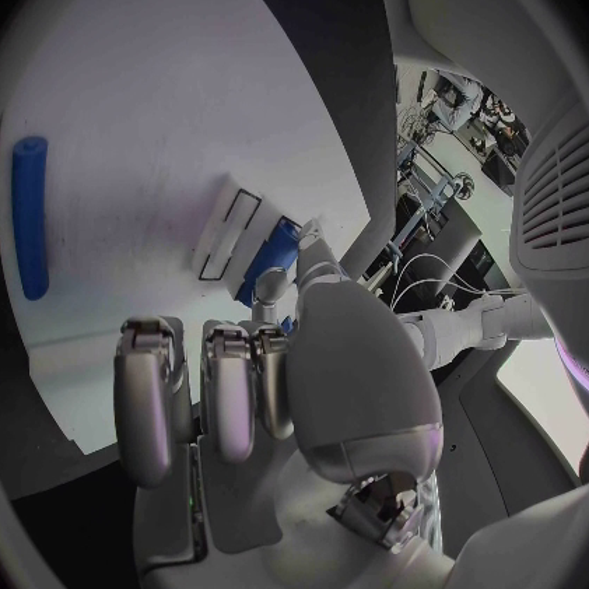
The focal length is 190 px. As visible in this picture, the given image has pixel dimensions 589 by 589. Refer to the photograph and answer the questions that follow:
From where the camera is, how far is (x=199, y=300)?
0.466 ft

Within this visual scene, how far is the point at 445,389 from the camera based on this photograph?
2.131 m

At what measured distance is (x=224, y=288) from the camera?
0.158 metres

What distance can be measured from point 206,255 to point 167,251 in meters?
0.024

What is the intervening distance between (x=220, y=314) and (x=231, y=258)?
7.1 cm

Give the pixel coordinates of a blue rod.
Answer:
(30,217)

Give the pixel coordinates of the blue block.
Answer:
(272,263)

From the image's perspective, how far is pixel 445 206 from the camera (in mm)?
1134

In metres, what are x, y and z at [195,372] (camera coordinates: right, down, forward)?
(-0.119, 0.075, 0.200)

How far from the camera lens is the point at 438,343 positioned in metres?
0.328

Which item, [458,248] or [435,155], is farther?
[435,155]

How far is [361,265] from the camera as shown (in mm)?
536

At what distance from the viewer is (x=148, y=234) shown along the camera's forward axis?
7.9 cm

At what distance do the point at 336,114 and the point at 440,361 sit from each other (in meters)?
0.428

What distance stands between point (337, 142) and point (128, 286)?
0.565 feet

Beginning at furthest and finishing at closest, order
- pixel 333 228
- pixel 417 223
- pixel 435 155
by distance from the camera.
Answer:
1. pixel 435 155
2. pixel 417 223
3. pixel 333 228

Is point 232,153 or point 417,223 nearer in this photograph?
point 232,153

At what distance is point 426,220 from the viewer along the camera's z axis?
1.162 m

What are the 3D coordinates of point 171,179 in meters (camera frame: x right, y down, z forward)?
(-0.058, -0.044, 0.072)
